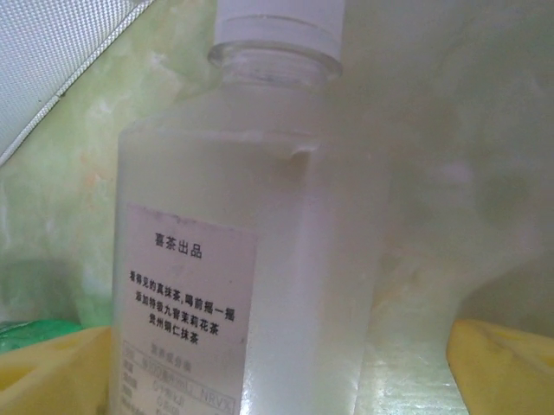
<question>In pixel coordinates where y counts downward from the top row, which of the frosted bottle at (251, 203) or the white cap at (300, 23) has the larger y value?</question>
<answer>the frosted bottle</answer>
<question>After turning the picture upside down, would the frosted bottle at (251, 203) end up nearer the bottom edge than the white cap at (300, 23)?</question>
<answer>no</answer>
